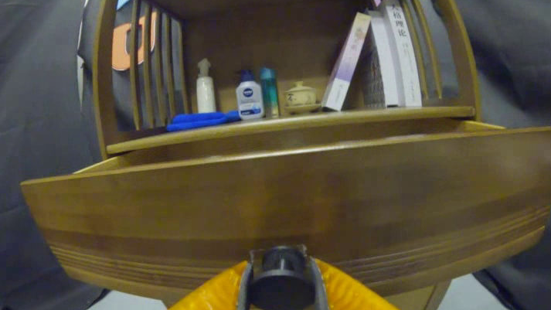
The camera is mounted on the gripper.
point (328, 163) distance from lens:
13 cm
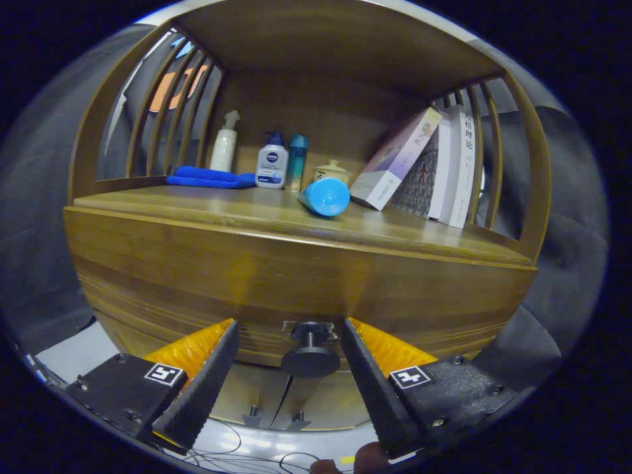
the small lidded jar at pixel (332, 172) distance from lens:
38 cm
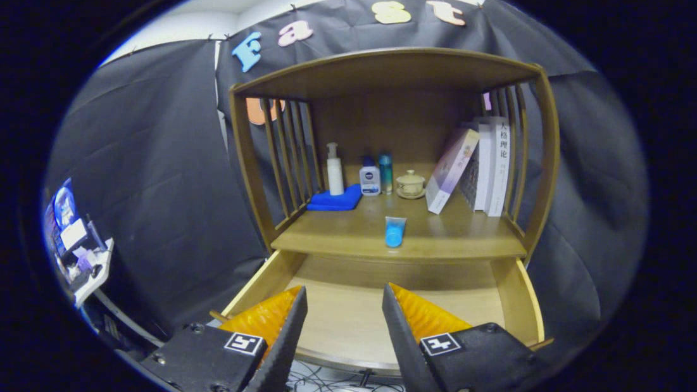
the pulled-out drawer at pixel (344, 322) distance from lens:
32 cm
